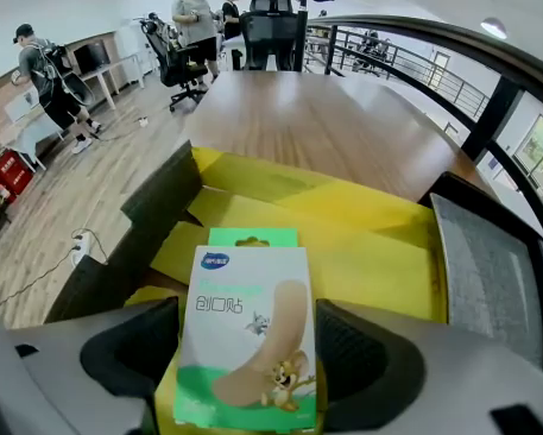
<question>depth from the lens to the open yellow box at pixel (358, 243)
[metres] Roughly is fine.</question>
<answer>The distance between the lens and the open yellow box at pixel (358, 243) is 0.15 m.</answer>
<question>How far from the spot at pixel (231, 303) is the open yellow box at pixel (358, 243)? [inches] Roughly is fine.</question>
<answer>The 3D distance between the open yellow box at pixel (358, 243) and the spot at pixel (231, 303) comes to 4 in.</answer>
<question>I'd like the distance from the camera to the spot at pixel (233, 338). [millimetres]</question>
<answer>The camera sees the spot at pixel (233, 338) at a depth of 77 mm.</answer>
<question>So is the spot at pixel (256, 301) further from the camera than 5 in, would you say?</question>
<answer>no</answer>
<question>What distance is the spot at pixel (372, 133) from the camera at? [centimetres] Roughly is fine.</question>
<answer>The estimated depth of the spot at pixel (372, 133) from the camera is 27 cm.</answer>
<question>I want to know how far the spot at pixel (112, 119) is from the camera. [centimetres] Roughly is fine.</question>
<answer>Relative to the camera, the spot at pixel (112, 119) sits at a depth of 175 cm.</answer>
